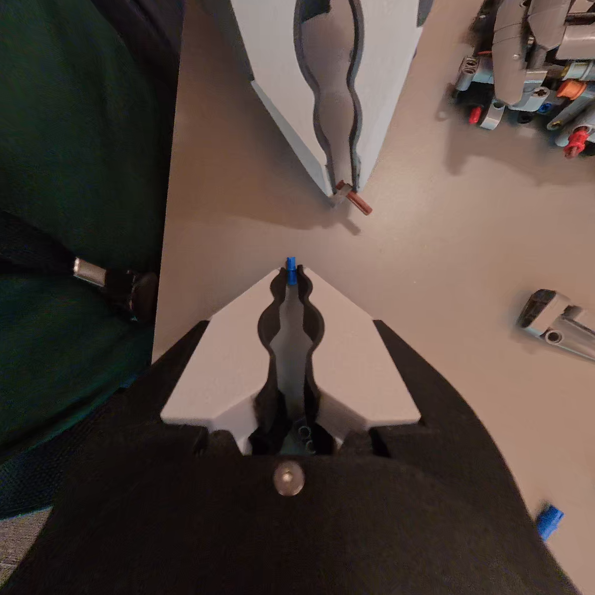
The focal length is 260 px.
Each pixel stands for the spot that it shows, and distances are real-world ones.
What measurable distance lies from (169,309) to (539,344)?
0.207 metres

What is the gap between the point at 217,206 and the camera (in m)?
0.163

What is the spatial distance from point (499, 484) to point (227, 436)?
56 millimetres

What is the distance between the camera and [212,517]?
4.4cm

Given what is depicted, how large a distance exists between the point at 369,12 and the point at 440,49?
0.117 metres

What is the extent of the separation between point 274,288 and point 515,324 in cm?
13.4

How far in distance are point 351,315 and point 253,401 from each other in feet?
0.156

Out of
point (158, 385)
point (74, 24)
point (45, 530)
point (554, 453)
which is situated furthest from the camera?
point (554, 453)

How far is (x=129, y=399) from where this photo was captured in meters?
0.067

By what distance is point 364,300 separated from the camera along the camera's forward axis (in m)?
0.152

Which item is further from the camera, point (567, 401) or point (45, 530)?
point (567, 401)

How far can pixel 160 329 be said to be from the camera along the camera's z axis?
15.5 cm

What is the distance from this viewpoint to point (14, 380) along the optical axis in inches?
4.02

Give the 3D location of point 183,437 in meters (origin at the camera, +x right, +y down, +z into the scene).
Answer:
(-0.026, 0.031, 0.059)

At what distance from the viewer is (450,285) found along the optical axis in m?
0.151

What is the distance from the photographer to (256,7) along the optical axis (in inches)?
3.55

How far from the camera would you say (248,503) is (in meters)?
0.046

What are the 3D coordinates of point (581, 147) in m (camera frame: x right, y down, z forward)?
(0.144, -0.076, 0.137)

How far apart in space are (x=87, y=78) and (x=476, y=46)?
220mm

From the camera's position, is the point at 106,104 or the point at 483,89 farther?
the point at 483,89

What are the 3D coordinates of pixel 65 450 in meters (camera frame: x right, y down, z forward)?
(-0.179, 0.118, 0.201)

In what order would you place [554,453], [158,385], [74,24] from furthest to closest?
[554,453]
[74,24]
[158,385]

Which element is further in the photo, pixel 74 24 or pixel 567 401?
pixel 567 401
